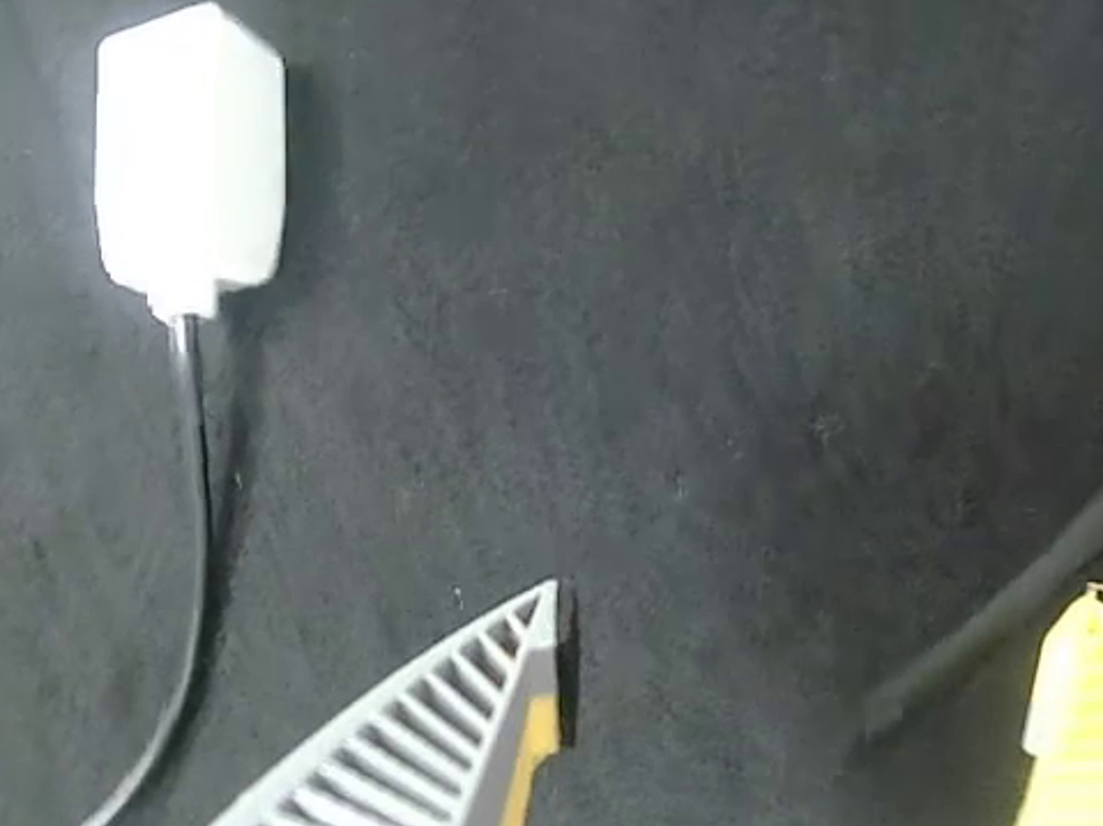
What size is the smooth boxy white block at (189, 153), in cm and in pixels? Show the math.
Real span ~ 7.3 cm
Edge pixels: (189, 8), (189, 314)
Span in pixels = 314 - 8 = 306 px
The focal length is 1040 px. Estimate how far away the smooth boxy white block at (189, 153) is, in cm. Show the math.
Depth = focal length * real span / span in pixels = 1040 * 7.3 / 306 = 24.8 cm
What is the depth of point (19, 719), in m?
0.27
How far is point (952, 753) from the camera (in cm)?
16.1
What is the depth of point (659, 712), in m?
0.18
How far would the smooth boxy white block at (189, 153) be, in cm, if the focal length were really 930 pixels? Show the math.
Depth = focal length * real span / span in pixels = 930 * 7.3 / 306 = 22.2 cm
